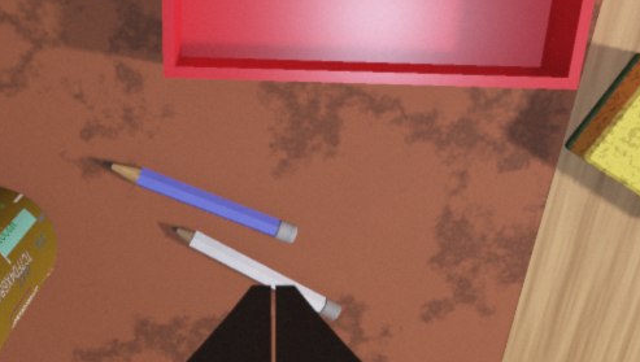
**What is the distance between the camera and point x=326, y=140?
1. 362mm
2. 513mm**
1. 362mm

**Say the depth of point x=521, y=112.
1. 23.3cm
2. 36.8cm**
2. 36.8cm

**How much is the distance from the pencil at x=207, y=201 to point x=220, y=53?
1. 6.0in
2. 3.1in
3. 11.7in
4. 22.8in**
2. 3.1in

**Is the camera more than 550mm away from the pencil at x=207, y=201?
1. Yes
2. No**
2. No

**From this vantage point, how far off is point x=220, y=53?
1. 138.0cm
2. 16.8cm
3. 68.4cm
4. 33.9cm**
4. 33.9cm

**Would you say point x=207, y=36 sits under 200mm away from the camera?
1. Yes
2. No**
2. No

